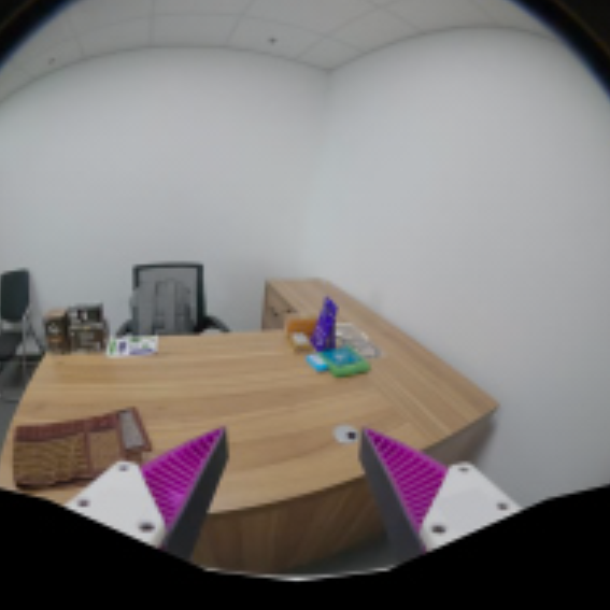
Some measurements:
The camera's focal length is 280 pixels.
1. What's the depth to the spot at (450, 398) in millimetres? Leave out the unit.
859
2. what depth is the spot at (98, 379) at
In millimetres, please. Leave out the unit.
649
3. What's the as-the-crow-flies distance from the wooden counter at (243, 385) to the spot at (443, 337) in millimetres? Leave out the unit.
933
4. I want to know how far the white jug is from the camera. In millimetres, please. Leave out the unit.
white jug not visible
